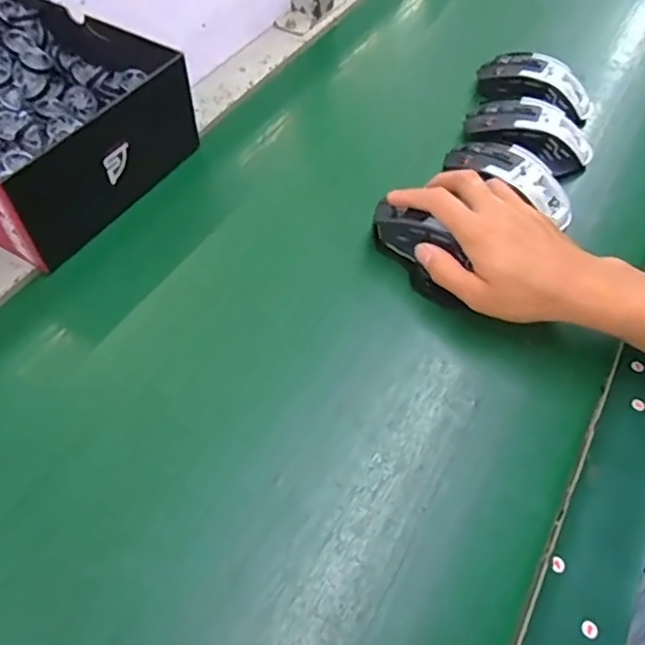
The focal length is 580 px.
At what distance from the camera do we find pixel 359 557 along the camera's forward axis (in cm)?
33.1

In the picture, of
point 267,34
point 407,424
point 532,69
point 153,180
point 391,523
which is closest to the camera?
point 391,523

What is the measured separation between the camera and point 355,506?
0.348 m

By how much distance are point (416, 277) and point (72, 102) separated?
334 millimetres

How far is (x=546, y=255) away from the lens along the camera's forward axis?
382 mm

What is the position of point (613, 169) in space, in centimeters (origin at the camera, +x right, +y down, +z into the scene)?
(27.6, -14.5, 54.6)

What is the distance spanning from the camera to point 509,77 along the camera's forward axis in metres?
0.566

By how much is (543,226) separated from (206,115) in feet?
1.104

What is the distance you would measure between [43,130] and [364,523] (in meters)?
0.405

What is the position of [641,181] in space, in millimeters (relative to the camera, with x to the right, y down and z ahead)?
(295, -130, 533)

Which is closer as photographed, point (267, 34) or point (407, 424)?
point (407, 424)

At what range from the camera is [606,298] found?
371 mm

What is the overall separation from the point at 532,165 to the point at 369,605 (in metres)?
0.362

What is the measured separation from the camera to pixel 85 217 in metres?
0.446

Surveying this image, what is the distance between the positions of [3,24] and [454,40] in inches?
32.85

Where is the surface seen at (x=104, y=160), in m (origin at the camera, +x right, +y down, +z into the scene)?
(-0.166, -0.124, 0.444)

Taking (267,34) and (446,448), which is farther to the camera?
(267,34)

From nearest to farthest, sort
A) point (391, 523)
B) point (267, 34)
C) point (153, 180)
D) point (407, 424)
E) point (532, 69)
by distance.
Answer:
point (391, 523)
point (407, 424)
point (153, 180)
point (532, 69)
point (267, 34)

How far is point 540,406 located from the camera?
0.406 m

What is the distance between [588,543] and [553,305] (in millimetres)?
149

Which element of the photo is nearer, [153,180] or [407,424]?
[407,424]

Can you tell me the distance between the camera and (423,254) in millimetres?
427

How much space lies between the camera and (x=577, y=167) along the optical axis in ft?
1.723
